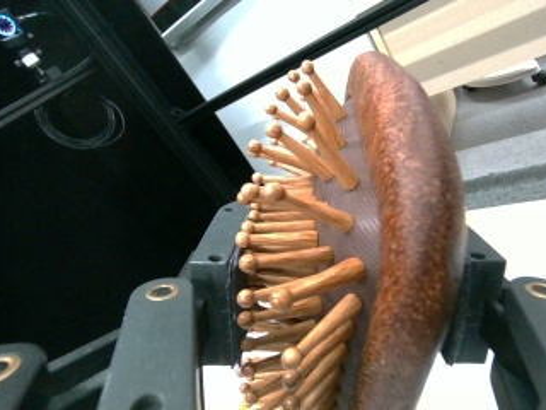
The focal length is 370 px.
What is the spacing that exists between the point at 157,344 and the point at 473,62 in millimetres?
1317

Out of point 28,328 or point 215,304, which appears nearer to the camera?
point 215,304

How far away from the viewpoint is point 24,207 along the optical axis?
117.4 centimetres

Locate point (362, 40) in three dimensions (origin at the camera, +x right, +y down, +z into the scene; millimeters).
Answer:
(293, -537, 1188)

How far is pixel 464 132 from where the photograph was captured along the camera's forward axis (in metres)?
1.52

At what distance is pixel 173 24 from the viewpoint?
142.5cm

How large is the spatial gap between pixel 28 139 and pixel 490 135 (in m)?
1.64

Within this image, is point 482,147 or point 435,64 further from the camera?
point 482,147

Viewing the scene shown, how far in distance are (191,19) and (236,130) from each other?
46.9 centimetres

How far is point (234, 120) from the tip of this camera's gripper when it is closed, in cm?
156.6

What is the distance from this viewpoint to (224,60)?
1.44m

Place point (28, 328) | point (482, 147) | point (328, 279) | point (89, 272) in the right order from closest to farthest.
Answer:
point (328, 279)
point (28, 328)
point (89, 272)
point (482, 147)

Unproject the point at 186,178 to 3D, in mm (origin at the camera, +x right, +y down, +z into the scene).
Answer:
(-347, -107, 1537)

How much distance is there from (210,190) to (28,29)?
2.552 ft

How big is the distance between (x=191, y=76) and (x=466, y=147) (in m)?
1.16

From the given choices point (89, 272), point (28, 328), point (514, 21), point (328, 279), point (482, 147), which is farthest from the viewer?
point (482, 147)

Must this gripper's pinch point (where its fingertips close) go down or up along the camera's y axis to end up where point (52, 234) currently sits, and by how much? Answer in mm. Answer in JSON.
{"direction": "down", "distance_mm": 88}

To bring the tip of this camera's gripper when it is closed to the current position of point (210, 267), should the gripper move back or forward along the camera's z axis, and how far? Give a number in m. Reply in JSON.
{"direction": "back", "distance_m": 0.031}

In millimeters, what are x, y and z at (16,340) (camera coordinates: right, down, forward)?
(-735, 390, 1113)

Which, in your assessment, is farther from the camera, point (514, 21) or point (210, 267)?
point (514, 21)

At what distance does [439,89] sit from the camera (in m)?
1.22

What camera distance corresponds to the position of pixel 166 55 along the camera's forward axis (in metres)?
1.28

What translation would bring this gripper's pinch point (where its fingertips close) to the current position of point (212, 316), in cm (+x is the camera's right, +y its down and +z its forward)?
(-3.0, 1.8, -2.9)

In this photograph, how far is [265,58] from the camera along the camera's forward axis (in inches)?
53.59

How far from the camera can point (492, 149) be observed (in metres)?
1.34

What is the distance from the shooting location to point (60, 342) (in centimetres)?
118.2

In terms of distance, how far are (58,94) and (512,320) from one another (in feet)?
4.74
